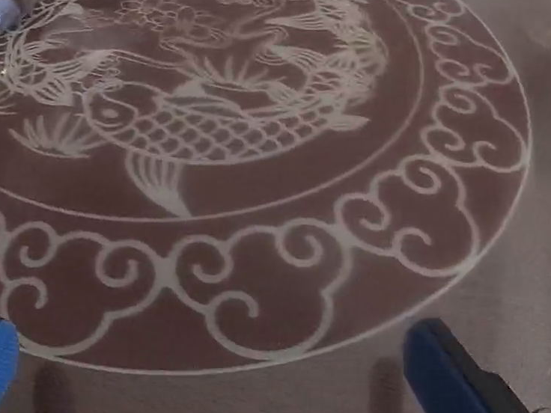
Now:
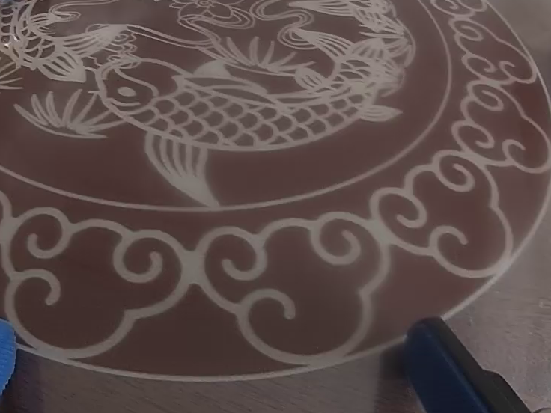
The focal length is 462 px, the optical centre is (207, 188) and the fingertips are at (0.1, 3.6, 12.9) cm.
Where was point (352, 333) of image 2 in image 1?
[313, 330]
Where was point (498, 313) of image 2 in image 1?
[461, 311]
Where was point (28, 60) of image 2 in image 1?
[21, 86]
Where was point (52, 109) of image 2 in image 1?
[42, 132]
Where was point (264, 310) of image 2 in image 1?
[230, 309]
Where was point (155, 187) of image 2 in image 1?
[134, 201]
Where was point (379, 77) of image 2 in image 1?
[349, 87]
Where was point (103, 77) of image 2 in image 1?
[89, 100]
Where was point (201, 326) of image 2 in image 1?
[172, 325]
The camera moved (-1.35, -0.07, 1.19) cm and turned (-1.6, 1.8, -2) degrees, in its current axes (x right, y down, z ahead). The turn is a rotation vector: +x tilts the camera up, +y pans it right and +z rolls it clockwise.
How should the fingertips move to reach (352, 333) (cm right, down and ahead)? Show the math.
Match in image 1: (313, 330)
Lens distortion: large, but it mostly cancels out here
Corrected for the turn = (313, 330) rotated by (1.6, -1.8, 2) degrees = (292, 318)
Parallax in x = 292 - 352 = -60 px
Pixels from centre = 292 - 207 = 85 px
Depth = (focal length * move right - pixels from centre * move ahead) / parallax = (462 * (-1.35) - 85 * 1.19) / (-60) = (-623.7 - 101.15) / (-60) = -724.85 / (-60) = 12.1 cm
Right of the camera ≈ 4.1 cm
Down from the camera ≈ 4.1 cm
From the fingertips = (right, down, depth) - fingertips = (4.1, 4.1, 12.1) - (0.1, 3.6, 12.9) = (4.0, 0.5, -0.8) cm
Is that point where the fingertips would close? maybe
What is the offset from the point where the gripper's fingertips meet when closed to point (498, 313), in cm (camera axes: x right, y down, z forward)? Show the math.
Match in image 1: (461, 311)
Lens distortion: too large to triangulate
Estimated depth ≈ 11.5 cm
Right of the camera ≈ 8.7 cm
Down from the camera ≈ 3.8 cm
From the fingertips = (right, down, depth) - fingertips = (8.7, 3.8, 11.5) - (0.1, 3.6, 12.9) = (8.6, 0.2, -1.4) cm
Is that point where the fingertips would close? no
